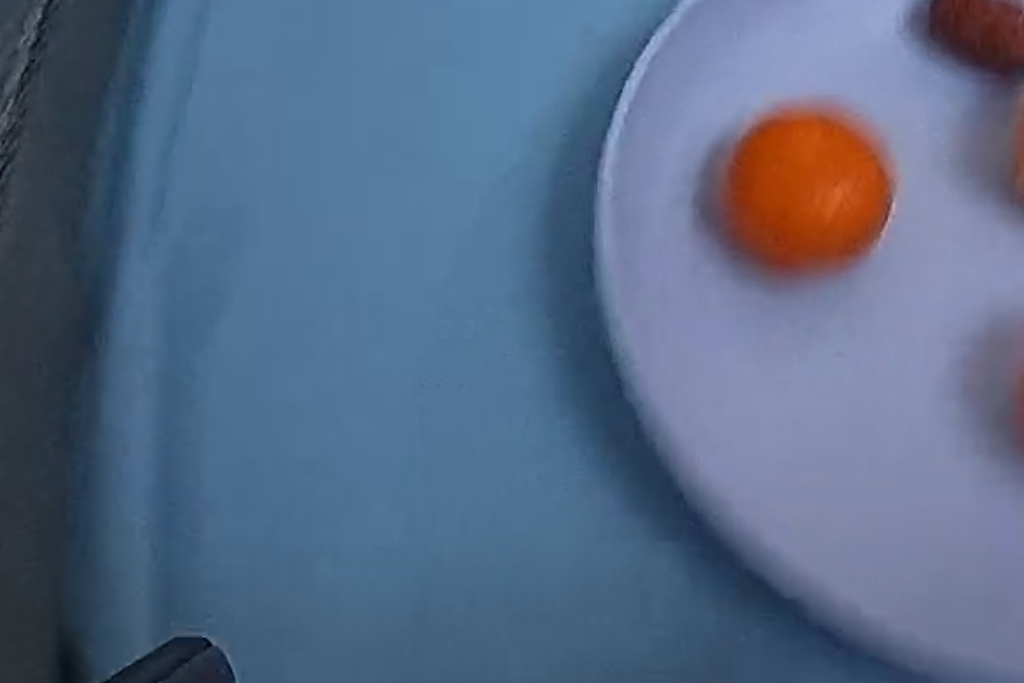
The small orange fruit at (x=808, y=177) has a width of 36 mm.
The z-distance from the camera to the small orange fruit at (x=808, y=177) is 264 mm.
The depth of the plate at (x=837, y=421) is 265 mm.
